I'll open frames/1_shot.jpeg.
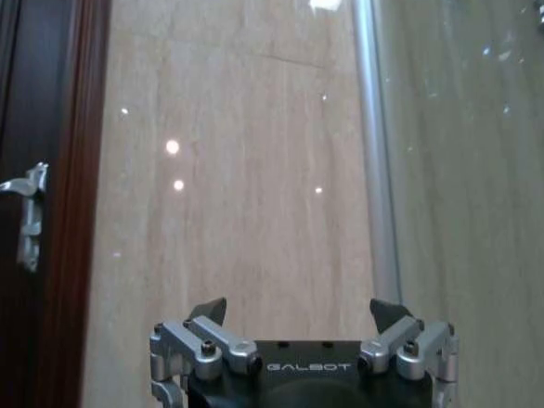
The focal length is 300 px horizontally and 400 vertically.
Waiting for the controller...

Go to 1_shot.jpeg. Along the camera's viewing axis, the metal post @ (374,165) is 64.5cm out.
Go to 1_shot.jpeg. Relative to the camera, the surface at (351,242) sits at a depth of 60.1cm.
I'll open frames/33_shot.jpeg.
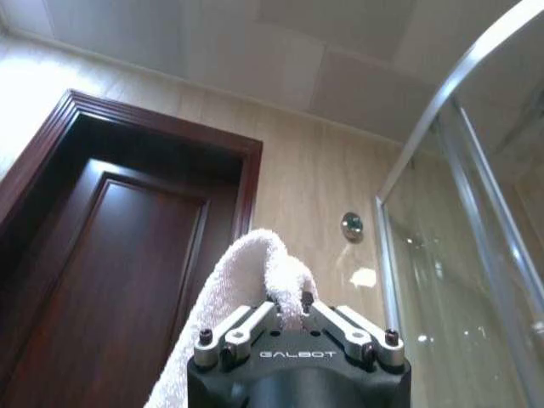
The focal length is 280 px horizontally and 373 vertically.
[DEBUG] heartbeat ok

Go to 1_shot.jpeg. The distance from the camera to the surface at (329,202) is 60.8cm.
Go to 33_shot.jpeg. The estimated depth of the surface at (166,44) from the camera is 118.8cm.
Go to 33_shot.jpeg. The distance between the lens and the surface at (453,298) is 76.0cm.
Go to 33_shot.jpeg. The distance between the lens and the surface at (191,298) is 95.7cm.
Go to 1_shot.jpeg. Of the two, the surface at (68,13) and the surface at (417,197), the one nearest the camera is the surface at (68,13).
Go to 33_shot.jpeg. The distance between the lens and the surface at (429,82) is 120.3cm.
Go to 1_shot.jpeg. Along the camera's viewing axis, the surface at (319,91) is 66.2cm out.
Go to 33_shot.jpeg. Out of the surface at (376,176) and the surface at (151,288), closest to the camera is the surface at (151,288).
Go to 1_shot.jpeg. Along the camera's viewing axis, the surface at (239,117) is 59.7cm out.
